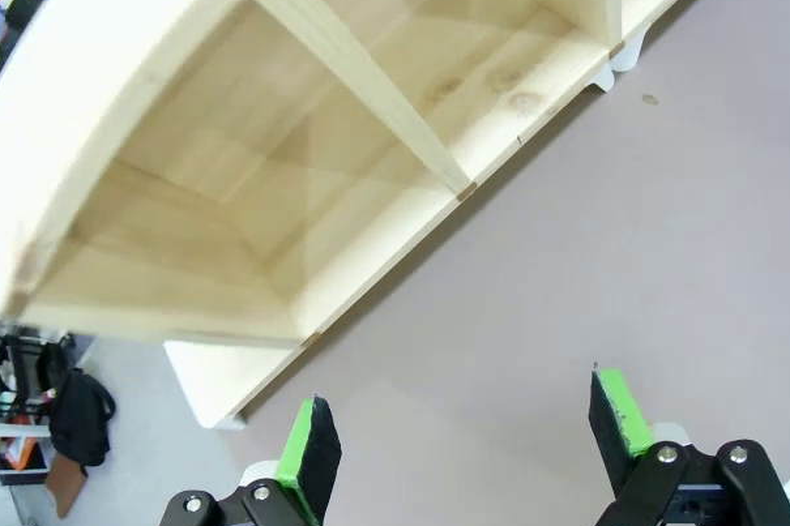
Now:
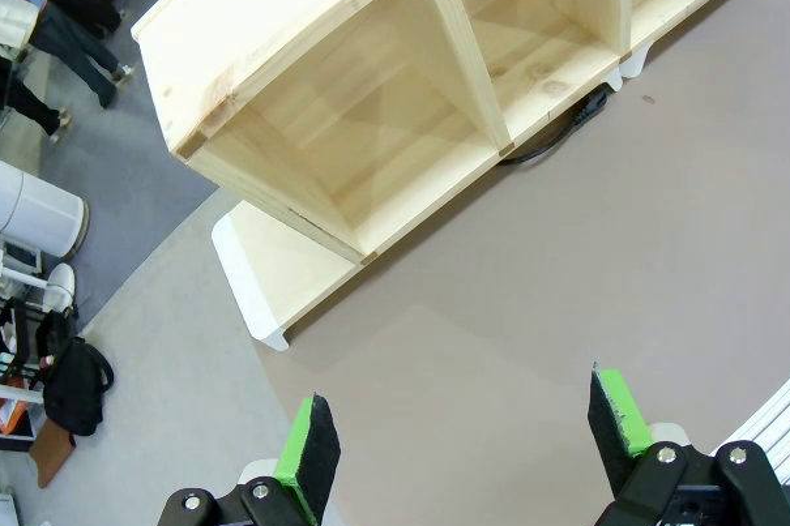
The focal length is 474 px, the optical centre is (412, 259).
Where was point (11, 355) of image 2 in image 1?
[12, 394]
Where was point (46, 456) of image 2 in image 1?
[61, 487]
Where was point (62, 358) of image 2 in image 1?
[62, 390]
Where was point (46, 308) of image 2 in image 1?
[42, 341]
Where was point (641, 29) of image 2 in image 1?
[635, 11]
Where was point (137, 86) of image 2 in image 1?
hidden
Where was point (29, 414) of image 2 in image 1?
[40, 446]
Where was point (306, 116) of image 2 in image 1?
[221, 167]
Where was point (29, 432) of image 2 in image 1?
[42, 465]
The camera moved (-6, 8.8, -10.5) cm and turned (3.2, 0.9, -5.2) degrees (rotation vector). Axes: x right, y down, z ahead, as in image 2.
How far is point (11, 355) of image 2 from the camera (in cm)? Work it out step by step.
In image 1: (12, 394)
Lens distortion: too large to triangulate
Depth: about 157.5 cm
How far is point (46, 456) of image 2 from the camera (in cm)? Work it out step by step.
In image 1: (61, 487)
Lens distortion: too large to triangulate
Depth: about 182.8 cm
